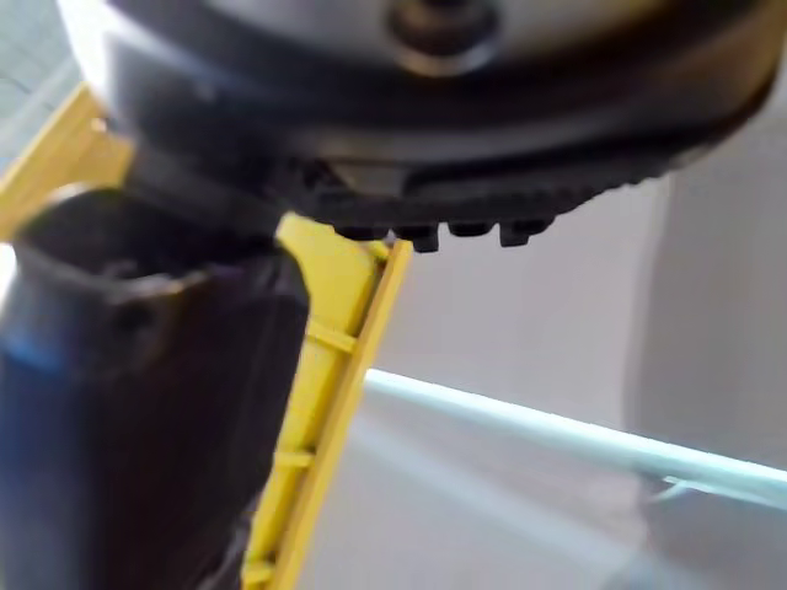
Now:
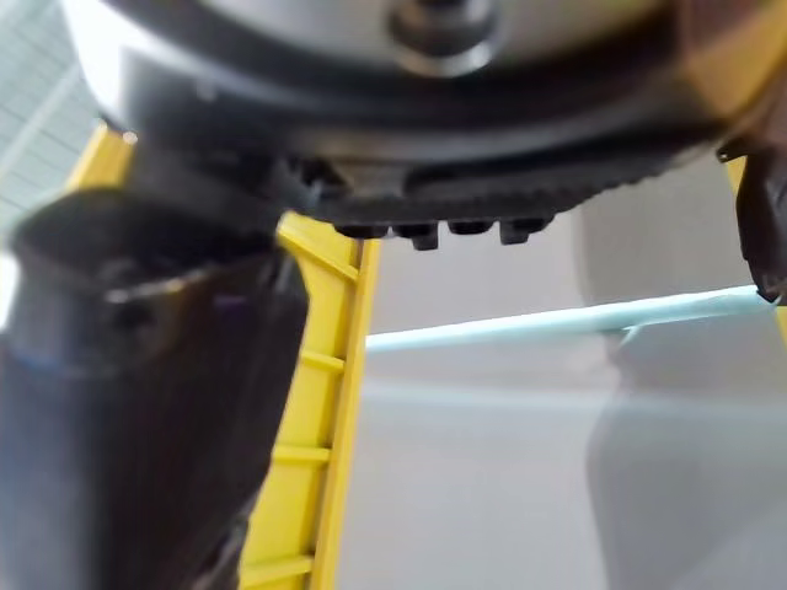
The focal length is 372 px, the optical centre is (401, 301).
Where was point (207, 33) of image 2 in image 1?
on the gripper
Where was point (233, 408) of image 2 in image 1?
on the gripper
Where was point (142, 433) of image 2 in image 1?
on the gripper
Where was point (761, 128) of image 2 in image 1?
out of view
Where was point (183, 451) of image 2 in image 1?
on the gripper
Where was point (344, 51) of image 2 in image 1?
moved
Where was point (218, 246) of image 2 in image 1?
on the gripper
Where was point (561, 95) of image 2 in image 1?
on the gripper
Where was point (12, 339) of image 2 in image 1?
moved
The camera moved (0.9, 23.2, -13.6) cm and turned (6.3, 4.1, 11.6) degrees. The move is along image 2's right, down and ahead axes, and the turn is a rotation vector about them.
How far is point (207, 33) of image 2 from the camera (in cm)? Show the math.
Same point in image 1: it moves with the camera, so can't triangulate
Estimated depth ≈ 4.4 cm
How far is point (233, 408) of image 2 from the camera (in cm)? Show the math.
Same point in image 1: it moves with the camera, so can't triangulate
Estimated depth ≈ 5.8 cm
